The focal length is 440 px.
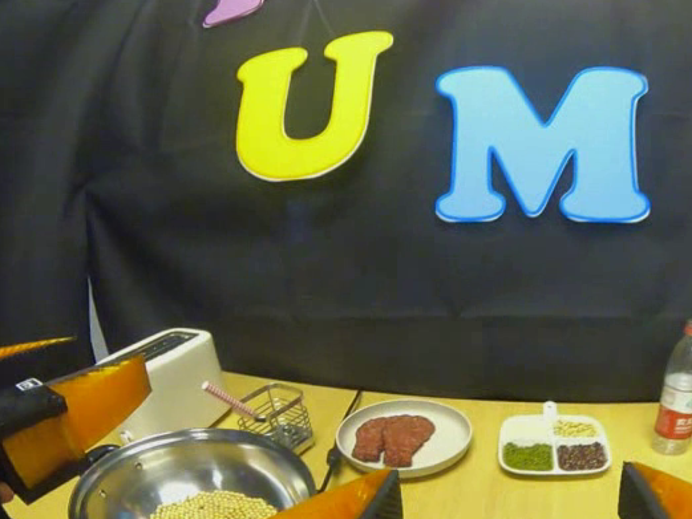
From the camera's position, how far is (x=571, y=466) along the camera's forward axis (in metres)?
0.444

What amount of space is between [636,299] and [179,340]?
2.585 ft

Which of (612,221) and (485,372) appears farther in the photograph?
(485,372)

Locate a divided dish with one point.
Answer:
[557,446]

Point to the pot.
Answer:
[185, 485]

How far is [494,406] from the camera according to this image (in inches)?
26.73

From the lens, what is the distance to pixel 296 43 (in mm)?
822

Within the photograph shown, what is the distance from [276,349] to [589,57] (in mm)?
887

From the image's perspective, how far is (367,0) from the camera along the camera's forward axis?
76.2cm

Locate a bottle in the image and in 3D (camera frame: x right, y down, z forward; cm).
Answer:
(684, 386), at (43.3, 19.1, 40.3)

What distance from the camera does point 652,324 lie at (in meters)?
0.568

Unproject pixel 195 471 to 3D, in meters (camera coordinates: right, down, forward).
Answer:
(-0.204, 0.264, 0.431)

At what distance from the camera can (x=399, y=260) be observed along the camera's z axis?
2.488ft

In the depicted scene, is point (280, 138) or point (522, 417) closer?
point (522, 417)

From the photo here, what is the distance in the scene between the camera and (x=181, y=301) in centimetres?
100.7

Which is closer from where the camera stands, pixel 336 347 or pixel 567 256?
pixel 567 256

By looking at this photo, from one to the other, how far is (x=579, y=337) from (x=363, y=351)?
40.8 cm

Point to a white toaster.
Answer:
[177,376]

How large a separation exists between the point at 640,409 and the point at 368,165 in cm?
70.5

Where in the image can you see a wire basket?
(278, 417)

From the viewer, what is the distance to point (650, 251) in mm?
563

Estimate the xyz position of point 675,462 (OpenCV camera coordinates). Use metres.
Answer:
(0.436, 0.329, 0.396)
